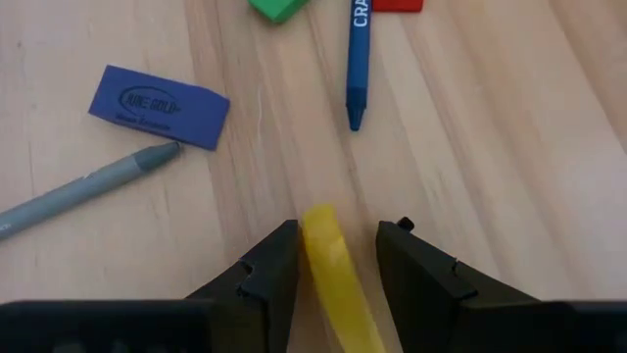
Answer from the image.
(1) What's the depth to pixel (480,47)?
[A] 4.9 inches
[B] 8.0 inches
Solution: A
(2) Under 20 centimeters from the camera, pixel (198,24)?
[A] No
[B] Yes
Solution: B
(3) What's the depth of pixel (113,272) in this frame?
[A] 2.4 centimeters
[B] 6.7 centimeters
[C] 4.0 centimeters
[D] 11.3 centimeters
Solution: D
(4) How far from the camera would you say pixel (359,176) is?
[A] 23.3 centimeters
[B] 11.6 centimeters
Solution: B
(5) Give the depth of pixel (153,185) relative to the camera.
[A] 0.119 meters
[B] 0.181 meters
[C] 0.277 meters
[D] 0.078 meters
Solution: A
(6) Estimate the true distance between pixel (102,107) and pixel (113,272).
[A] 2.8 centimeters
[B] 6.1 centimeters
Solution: B
